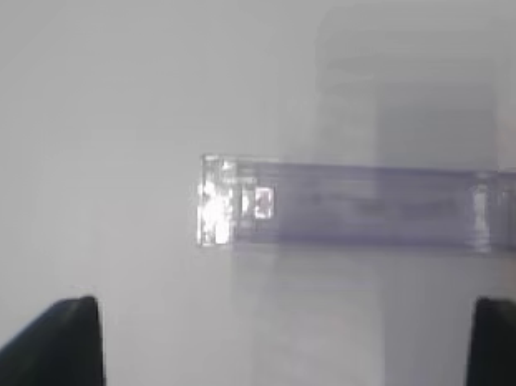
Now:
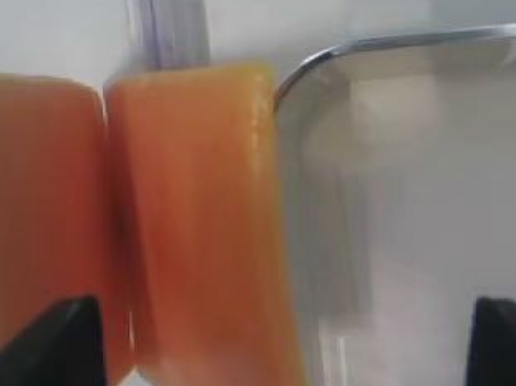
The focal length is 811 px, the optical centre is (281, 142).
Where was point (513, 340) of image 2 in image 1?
on the gripper
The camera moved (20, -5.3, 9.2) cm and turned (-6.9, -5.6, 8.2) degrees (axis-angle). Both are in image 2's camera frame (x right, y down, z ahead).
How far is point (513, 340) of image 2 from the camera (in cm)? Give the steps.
In image 1: it moves with the camera, so can't triangulate
Depth ≈ 10.1 cm
